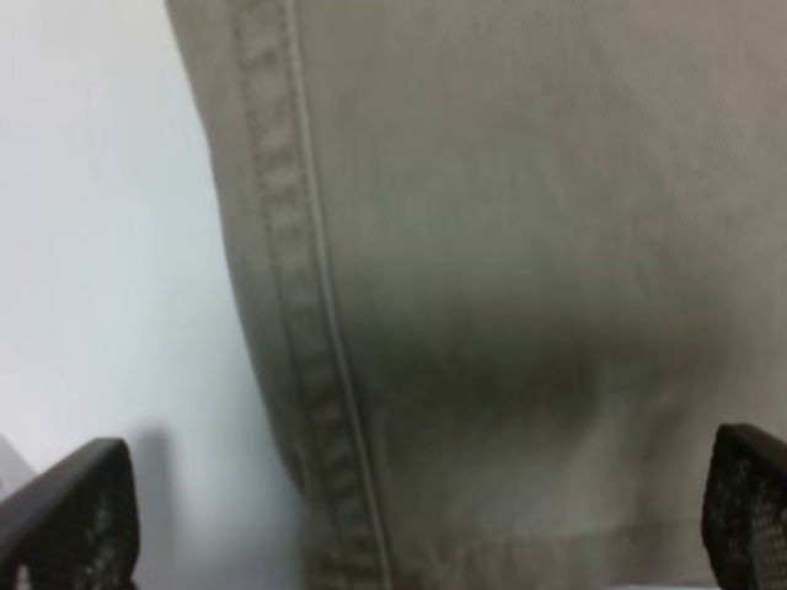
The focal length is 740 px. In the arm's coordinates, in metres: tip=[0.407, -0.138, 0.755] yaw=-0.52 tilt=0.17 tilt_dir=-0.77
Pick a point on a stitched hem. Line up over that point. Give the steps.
Stitched hem: pixel (289, 307)
Going straight down, the gripper lands at: (400, 428)
Error right in the picture ≈ -0.018 m
Error up in the picture ≈ 0.025 m
Picture right, in the arm's axes = (cos(yaw), sin(yaw)) = (cos(-0.52), sin(-0.52)) = (0.868, -0.497)
Picture up, in the arm's axes = (-sin(yaw), cos(yaw)) = (0.497, 0.868)
Move = error right * picture right + error up * picture up = -0.018 * (0.868, -0.497) + 0.025 * (0.497, 0.868) = (-0.003, 0.031) m
Goal = tip + move = (0.407, -0.138) + (-0.003, 0.031) = (0.404, -0.107) m
Distance to move = sqrt((-0.003)^2 + 0.031^2) = 0.031 m
Lined up before the move (within 0.02 m)? 0.031 >= 0.02, so no
